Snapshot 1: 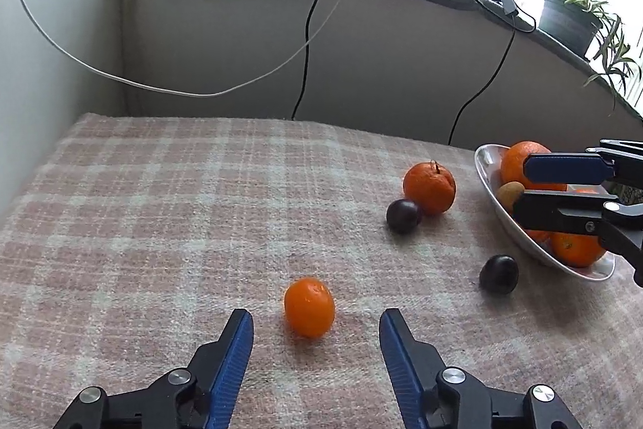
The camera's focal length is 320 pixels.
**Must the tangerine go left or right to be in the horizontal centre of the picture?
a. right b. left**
b. left

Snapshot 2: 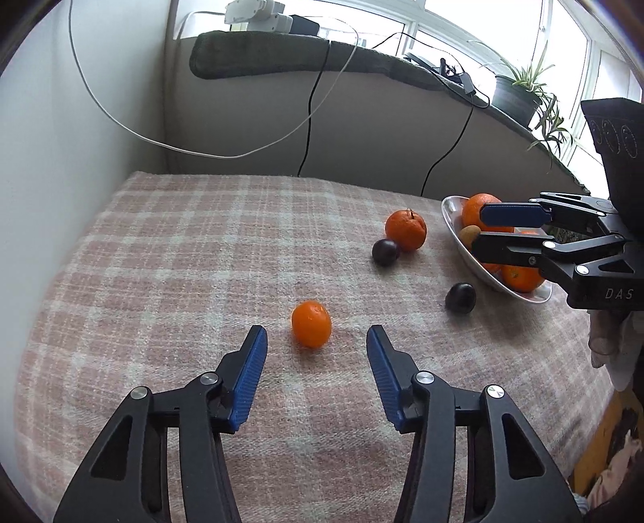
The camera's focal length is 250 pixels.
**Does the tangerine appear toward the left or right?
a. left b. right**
b. right

